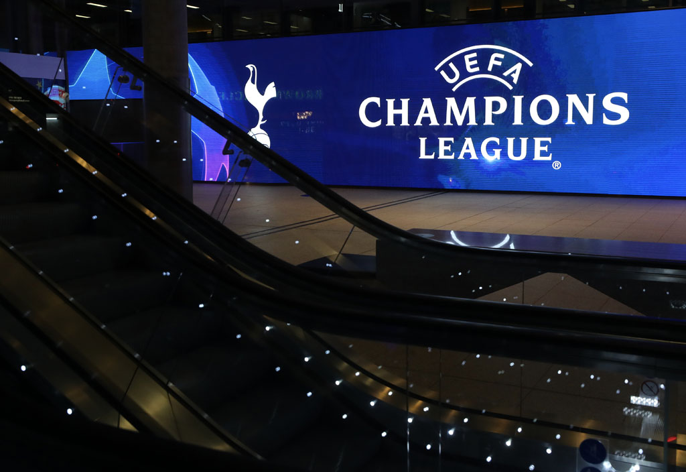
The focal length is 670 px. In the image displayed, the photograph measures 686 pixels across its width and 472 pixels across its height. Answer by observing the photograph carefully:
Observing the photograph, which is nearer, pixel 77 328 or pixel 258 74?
pixel 77 328

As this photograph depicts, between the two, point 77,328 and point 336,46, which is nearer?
point 77,328

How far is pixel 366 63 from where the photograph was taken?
45.5ft

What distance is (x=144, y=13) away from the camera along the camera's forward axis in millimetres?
7215

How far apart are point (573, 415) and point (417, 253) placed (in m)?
3.12

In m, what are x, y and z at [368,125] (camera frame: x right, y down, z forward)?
(0.54, -2.32, 14.05)

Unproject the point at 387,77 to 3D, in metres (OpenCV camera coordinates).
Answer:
(0.91, -3.24, 13.70)

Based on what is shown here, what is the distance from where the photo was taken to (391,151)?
13.9 meters

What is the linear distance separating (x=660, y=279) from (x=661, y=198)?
318 inches

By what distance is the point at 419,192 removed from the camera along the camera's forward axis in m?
13.5

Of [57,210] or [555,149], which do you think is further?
[555,149]

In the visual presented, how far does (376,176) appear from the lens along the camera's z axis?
14188 mm

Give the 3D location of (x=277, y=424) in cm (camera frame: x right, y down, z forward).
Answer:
(-25, 72, 259)

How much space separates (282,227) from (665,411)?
4738mm

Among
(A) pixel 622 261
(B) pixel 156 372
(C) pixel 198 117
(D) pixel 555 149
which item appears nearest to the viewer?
(B) pixel 156 372

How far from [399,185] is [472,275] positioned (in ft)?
29.8

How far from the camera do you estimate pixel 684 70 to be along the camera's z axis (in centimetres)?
1144

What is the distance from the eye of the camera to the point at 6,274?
2904 mm

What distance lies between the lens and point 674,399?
2.00 metres

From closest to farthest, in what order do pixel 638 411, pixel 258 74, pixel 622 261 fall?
pixel 638 411, pixel 622 261, pixel 258 74

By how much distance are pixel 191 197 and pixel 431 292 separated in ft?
10.6

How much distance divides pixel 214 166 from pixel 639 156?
339 inches

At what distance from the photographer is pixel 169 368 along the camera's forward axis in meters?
2.67
